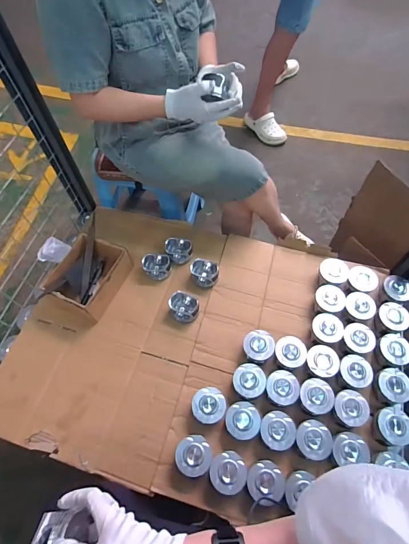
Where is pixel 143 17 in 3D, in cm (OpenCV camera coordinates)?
(-12.5, -52.0, 67.0)

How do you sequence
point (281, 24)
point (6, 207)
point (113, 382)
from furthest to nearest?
point (6, 207) → point (281, 24) → point (113, 382)

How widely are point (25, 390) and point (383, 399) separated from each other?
0.840m

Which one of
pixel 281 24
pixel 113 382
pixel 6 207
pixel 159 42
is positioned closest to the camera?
pixel 159 42

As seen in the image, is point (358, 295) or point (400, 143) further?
point (400, 143)

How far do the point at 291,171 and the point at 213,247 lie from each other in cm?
82.0

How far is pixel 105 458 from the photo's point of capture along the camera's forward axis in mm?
715

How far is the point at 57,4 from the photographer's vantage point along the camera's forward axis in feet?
1.991

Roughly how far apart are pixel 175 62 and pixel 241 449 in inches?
34.51

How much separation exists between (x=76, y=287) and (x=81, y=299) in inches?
1.56

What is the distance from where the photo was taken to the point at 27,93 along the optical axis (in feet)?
2.384

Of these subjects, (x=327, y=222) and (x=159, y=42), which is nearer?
(x=159, y=42)

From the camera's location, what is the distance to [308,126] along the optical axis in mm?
1771

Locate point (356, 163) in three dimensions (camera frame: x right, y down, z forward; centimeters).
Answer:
(72.5, -51.7, 156.7)

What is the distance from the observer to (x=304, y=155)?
5.335ft

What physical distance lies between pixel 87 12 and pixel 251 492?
96.7 centimetres

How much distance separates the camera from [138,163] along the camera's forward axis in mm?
896

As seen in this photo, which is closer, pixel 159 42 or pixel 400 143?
pixel 159 42

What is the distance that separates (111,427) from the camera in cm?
74.7

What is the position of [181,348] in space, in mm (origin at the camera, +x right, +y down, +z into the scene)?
(-57, 193, 829)

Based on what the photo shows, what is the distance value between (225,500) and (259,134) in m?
1.578

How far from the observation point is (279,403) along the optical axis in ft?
2.392

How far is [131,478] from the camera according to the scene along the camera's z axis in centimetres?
68.9
